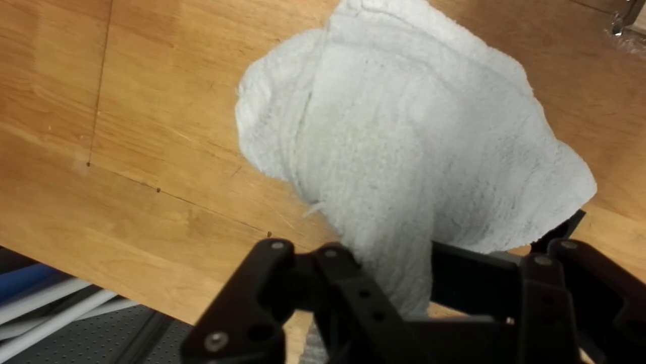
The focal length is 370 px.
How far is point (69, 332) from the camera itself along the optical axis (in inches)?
39.69

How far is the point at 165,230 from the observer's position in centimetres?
42.1

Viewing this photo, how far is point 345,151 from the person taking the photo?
12.8 centimetres

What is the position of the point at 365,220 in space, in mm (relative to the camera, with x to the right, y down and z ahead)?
(13, 12, 122)

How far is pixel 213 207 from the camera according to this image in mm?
406

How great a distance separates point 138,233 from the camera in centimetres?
42.7

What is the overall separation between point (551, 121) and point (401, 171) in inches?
11.27

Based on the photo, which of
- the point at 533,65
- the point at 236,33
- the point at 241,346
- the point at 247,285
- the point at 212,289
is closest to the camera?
the point at 241,346

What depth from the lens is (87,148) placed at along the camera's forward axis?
411mm

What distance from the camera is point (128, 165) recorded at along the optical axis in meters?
0.408

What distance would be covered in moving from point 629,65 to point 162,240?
489 mm

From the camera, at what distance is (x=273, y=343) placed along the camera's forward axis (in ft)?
0.267

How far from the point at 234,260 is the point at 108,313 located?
3.070 ft

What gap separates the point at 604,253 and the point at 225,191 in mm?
384

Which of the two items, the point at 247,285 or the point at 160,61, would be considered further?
the point at 160,61

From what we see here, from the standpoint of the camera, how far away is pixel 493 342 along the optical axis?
0.085 meters

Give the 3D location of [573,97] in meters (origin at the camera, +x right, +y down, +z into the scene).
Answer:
(0.221, -0.077, 0.330)

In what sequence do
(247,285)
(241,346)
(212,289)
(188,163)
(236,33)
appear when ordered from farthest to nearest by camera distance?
(212,289)
(188,163)
(236,33)
(247,285)
(241,346)

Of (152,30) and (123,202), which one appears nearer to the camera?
(152,30)

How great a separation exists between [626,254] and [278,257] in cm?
38.9

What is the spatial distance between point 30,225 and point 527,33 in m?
0.575

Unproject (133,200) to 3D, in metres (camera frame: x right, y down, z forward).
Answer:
(-0.215, 0.019, 0.418)

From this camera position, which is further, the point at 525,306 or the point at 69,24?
the point at 69,24
